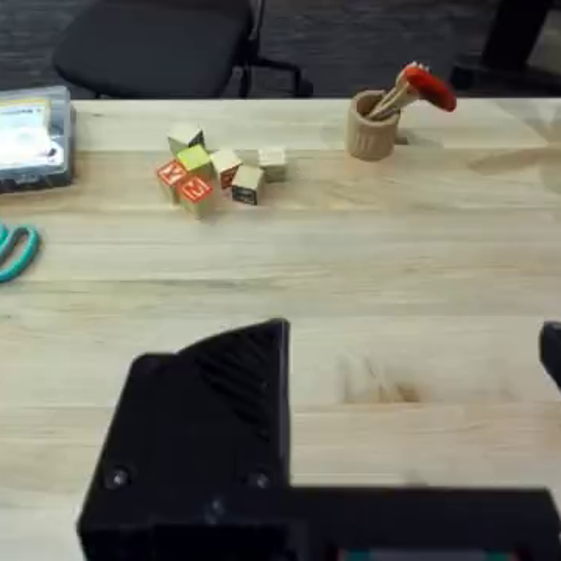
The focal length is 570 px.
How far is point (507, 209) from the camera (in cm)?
64.9
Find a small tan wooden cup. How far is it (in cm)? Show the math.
Pixel: (368, 133)
Endpoints: (369, 160), (376, 90)
Span in the image = √((376 − 369)² + (160 − 90)²) = 70 px
Physical span ≈ 7.9 cm
Depth = focal length × physical span / span in the image = 570 × 7.9 / 70 = 64.3 cm
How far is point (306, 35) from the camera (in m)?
2.007
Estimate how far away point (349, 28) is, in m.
2.030
